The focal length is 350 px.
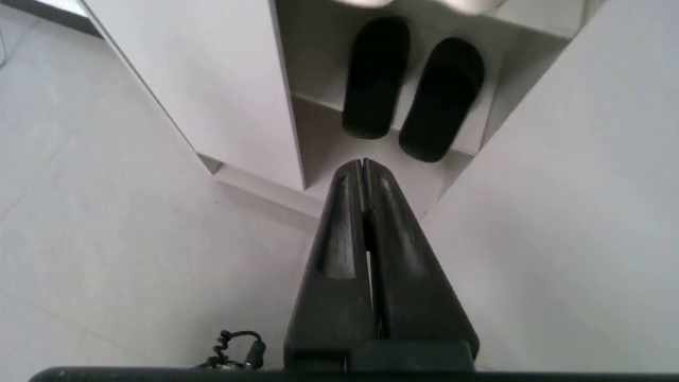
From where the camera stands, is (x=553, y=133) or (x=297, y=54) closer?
(x=553, y=133)

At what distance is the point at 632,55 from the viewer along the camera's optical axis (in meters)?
0.234

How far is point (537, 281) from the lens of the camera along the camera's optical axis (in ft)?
1.322

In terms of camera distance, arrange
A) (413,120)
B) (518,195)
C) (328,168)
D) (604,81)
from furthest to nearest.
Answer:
(328,168) > (413,120) > (518,195) > (604,81)

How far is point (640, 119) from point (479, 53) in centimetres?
39.9

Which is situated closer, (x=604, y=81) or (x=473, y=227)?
(x=604, y=81)

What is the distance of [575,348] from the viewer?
0.375m

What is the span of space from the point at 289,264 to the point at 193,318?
257 mm

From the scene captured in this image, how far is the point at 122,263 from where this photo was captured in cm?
87.8

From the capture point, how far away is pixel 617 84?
0.249m

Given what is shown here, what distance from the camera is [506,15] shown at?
0.346m

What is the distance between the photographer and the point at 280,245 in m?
0.888

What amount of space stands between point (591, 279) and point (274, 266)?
68.3cm

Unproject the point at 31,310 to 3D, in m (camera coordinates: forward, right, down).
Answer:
(0.843, -0.743, 0.293)

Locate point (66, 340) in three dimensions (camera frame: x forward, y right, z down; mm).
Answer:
(819, -640, 356)

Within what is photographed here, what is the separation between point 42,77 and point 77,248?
1.882ft

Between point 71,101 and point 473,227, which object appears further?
point 71,101

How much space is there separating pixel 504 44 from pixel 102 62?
113.2cm

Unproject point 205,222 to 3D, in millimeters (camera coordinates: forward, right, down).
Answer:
(910, -345, 85)

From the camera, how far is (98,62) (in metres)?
1.076

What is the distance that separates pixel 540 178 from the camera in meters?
0.350

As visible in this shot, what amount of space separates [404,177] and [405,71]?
262 millimetres

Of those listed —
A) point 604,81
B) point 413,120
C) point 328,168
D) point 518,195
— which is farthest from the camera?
point 328,168
